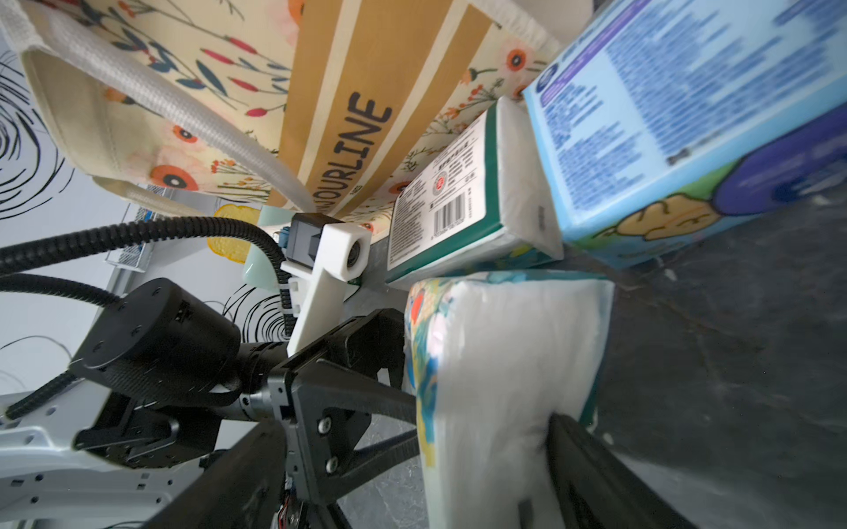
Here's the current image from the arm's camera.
How far should I advance the hand so its fingertips are level with the light blue pack at 689,109 in mm? Roughly is fine. Answer in JSON.
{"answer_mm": 41}
Hey, is the hand aimed at the light blue pack at 689,109 to within about 50 mm? Answer in JSON.
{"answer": false}
